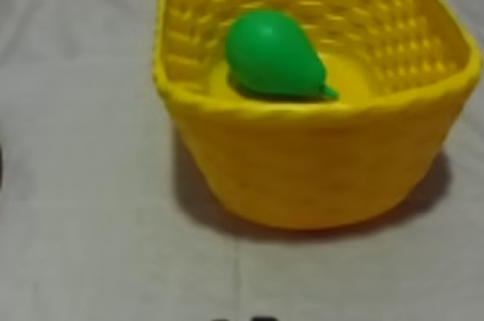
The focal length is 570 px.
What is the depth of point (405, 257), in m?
0.33
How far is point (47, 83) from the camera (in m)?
0.45
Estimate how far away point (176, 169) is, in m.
0.38
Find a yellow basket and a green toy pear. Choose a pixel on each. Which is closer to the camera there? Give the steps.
Yellow basket: pixel (312, 164), depth ~ 28.1 cm
Green toy pear: pixel (277, 69), depth ~ 40.4 cm
Comparison: 28.1 < 40.4
Closer to the camera: yellow basket
